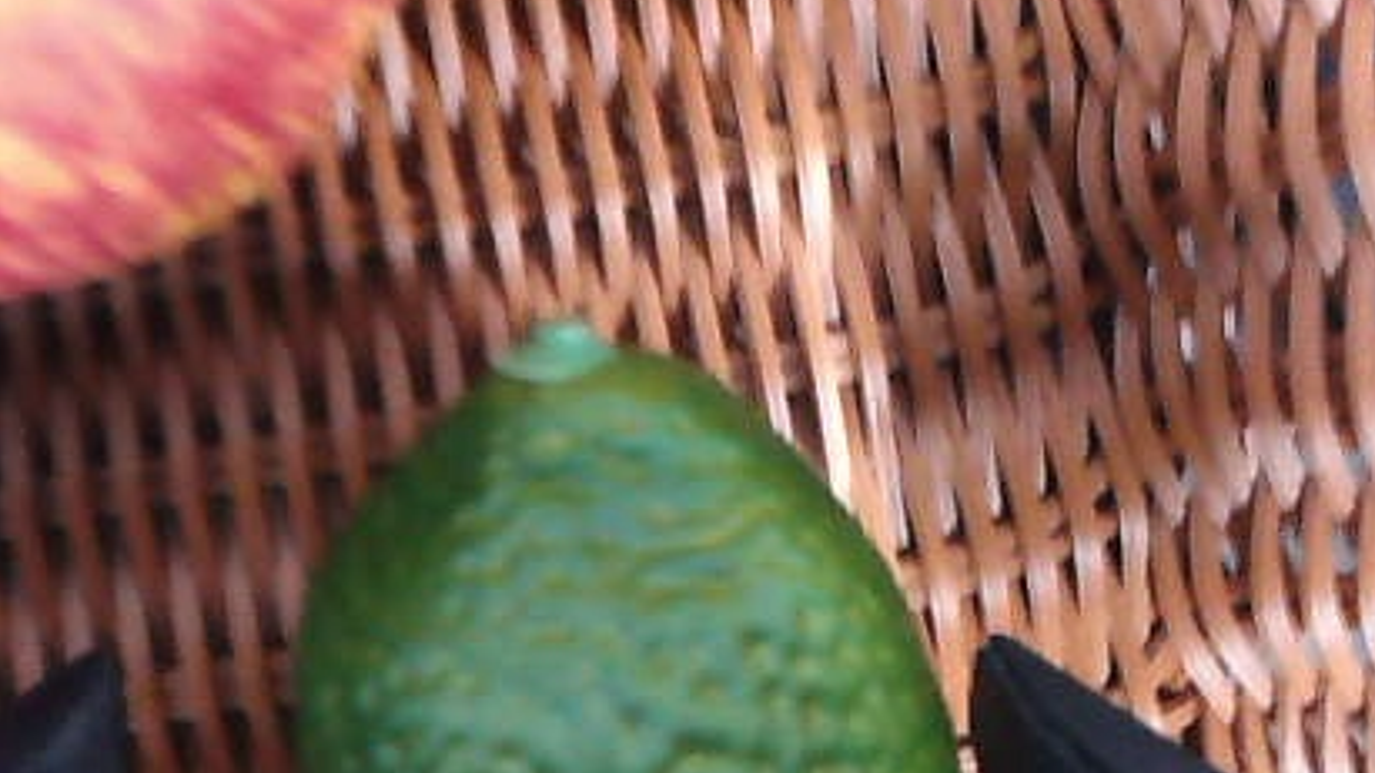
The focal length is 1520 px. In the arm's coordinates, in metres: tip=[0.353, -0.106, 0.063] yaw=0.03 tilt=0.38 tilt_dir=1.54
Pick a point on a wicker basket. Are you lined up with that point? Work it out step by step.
Wicker basket: pixel (1129, 192)
Spot straight below the gripper: (565, 688)
Gap right in the image ≈ 0.059 m
Gap up in the image ≈ 0.042 m
Image right, in the arm's axes = (cos(yaw), sin(yaw)) = (cos(0.03), sin(0.03)) = (1.000, 0.030)
Image up, in the arm's axes = (-sin(yaw), cos(yaw)) = (-0.030, 1.000)
Move = gap right · image right + gap up · image up = 0.059 · (1.000, 0.030) + 0.042 · (-0.030, 1.000) = (0.058, 0.044) m
Goal = tip + move = (0.353, -0.106) + (0.058, 0.044) = (0.411, -0.062) m
Distance to move = √(0.058² + 0.044²) = 0.073 m
Lined up (within 0.02 m)? 0.073 ≥ 0.02, so no
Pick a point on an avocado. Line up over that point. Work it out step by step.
Avocado: pixel (630, 771)
Spot straight below the gripper: (565, 688)
Gap right in the image ≈ 0.004 m
Gap up in the image ≈ -0.001 m
Image right, in the arm's axes = (cos(yaw), sin(yaw)) = (cos(0.03), sin(0.03)) = (1.000, 0.030)
Image up, in the arm's axes = (-sin(yaw), cos(yaw)) = (-0.030, 1.000)
Move = gap right · image right + gap up · image up = 0.004 · (1.000, 0.030) + (-0.001) · (-0.030, 1.000) = (0.004, -0.001) m
Goal = tip + move = (0.353, -0.106) + (0.004, -0.001) = (0.357, -0.107) m
Distance to move = √(0.004² + (-0.001)²) = 0.004 m
Lined up to begin with (within 0.02 m)? 0.004 < 0.02, so yes
